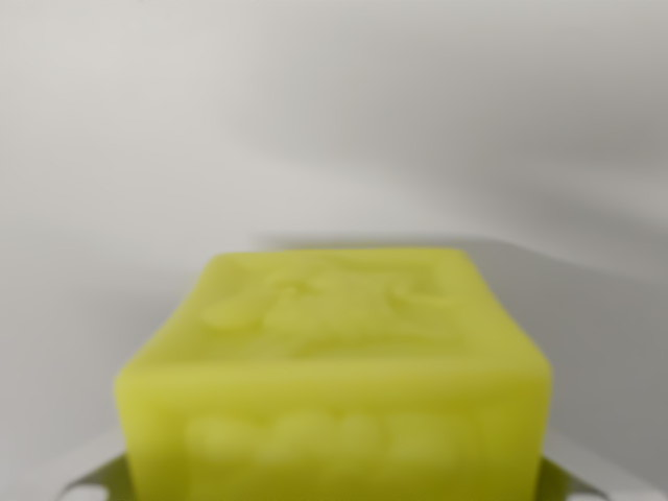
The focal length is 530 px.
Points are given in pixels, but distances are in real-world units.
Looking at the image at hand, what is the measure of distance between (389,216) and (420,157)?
0.63 inches

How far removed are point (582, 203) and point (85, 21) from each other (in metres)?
0.123

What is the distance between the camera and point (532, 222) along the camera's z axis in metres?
0.131

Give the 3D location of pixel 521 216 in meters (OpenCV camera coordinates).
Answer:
(0.044, -0.009, 0.131)

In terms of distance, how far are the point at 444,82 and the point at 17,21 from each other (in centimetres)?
9.6

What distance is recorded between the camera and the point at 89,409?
14.5 centimetres

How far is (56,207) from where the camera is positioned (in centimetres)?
12.9

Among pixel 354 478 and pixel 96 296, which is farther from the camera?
pixel 96 296

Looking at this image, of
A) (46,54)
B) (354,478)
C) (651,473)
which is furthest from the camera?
(651,473)

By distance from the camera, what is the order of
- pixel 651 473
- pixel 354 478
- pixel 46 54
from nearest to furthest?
pixel 354 478 → pixel 46 54 → pixel 651 473

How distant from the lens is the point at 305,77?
121mm

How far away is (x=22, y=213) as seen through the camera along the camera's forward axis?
0.130 metres

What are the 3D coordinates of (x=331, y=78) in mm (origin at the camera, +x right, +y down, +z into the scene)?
(-3, -40, 121)

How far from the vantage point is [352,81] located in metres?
0.122

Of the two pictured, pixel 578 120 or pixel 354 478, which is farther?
pixel 578 120

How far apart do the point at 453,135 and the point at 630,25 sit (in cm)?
4.5

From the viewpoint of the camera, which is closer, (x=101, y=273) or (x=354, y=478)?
(x=354, y=478)

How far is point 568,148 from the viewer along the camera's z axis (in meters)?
0.126

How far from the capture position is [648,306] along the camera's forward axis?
5.41 inches

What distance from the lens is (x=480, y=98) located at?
0.123 m

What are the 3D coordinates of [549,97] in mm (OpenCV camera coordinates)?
(48, -36, 123)

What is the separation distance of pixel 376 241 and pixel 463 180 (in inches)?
1.02

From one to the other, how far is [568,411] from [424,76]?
0.320 feet
